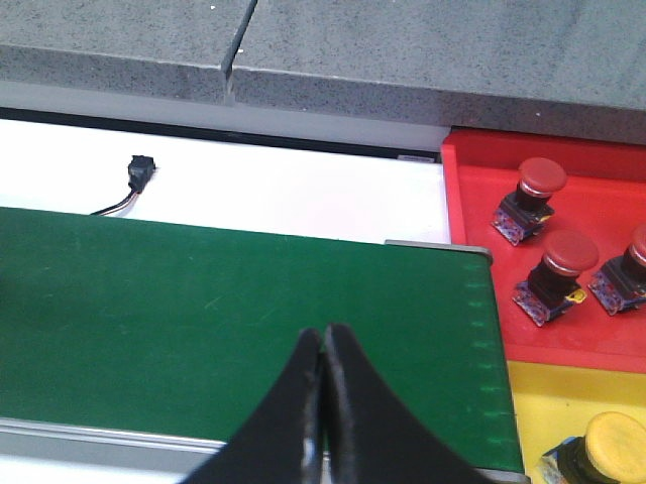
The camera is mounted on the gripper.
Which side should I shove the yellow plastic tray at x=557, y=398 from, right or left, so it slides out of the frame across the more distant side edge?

right

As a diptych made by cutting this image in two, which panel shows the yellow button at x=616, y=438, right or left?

right

